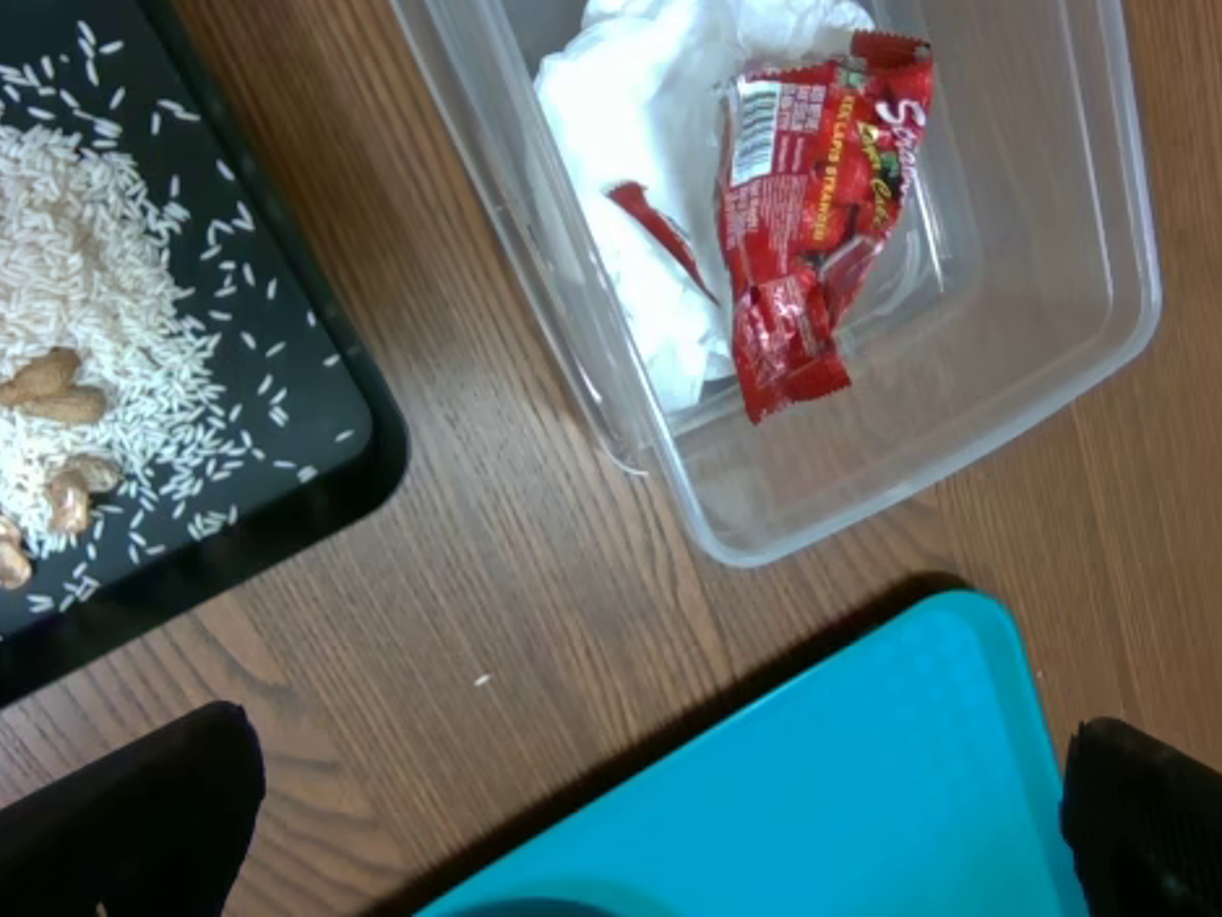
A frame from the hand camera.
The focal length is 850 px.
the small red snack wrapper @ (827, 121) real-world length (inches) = 4
